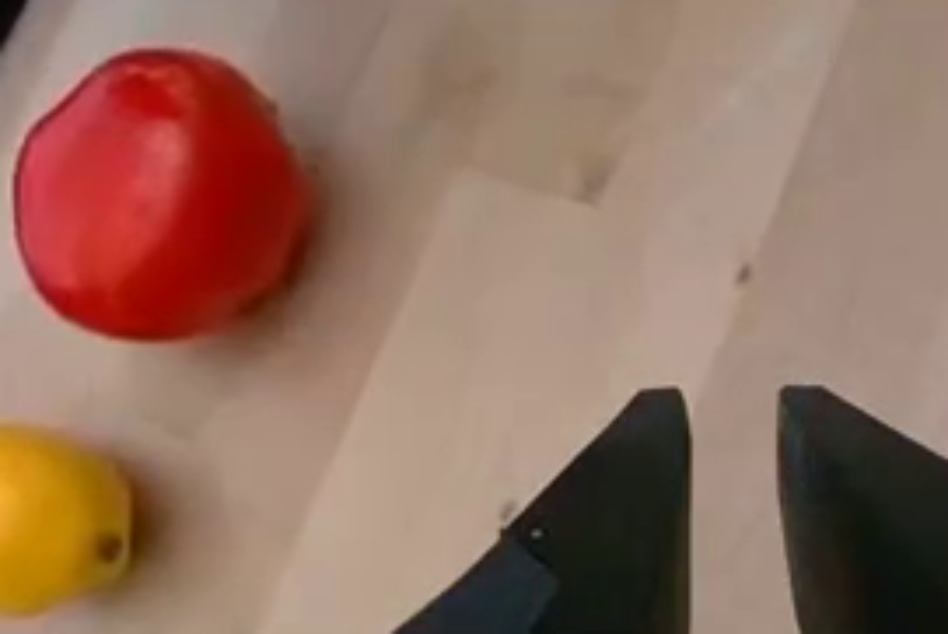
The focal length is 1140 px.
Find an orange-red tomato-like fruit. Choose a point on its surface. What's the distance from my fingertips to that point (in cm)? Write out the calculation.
Where the fingertips would meet: at (722, 455), depth ≈ 11.0 cm
Orange-red tomato-like fruit: at (162, 176), depth ≈ 29.5 cm
Forward = object depth - fingertip depth = 29.5 - 11.0 = 18.5 cm
Right of the fingertips ≈ -12.9 cm
Down from the fingertips ≈ -4.0 cm
Total distance = sqrt(forward^2 + right^2 + down^2) = sqrt(18.5^2 + (-12.9)^2 + (-4.0)^2) = 22.9 cm
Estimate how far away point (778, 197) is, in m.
0.292
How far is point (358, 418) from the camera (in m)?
0.315
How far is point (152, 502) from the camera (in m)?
0.331
